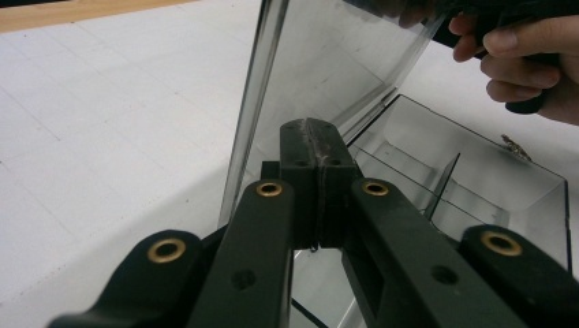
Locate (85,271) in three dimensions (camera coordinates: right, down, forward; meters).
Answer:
(-0.097, 0.051, 0.139)

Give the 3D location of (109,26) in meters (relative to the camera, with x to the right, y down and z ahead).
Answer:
(-0.186, -0.142, 0.303)

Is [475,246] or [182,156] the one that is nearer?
[475,246]

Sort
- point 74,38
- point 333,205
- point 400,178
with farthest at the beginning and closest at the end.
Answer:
point 74,38
point 400,178
point 333,205

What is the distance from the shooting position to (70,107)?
21.3 cm

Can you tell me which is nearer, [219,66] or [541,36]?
[541,36]

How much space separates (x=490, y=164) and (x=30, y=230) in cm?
28.6

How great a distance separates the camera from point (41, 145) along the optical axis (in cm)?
18.5

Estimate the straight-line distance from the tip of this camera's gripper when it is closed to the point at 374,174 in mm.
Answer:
132

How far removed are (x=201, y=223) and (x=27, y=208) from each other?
8.9 centimetres

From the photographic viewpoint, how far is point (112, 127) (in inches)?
8.15

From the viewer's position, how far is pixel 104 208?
163mm

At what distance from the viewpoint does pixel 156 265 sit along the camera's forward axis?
5.7 centimetres

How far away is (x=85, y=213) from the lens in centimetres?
15.9

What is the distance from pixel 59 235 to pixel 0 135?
0.297 feet

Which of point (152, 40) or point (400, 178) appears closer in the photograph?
point (400, 178)

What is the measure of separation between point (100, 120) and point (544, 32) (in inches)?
11.52

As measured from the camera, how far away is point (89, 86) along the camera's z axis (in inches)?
9.15

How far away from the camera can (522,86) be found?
224mm

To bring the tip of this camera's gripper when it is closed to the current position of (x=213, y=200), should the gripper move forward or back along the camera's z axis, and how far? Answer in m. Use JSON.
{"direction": "forward", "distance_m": 0.074}

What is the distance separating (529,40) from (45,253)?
29.3 cm

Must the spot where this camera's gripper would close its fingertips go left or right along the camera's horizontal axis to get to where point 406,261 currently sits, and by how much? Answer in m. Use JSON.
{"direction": "right", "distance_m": 0.017}

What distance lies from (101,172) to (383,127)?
206mm

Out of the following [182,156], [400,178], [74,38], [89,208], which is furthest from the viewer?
[74,38]

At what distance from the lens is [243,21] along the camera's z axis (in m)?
0.382

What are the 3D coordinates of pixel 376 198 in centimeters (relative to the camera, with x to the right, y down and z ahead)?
(2.2, 0.9, 7.4)

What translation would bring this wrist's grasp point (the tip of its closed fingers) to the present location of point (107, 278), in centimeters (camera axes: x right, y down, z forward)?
(-9.1, 5.8, 3.1)
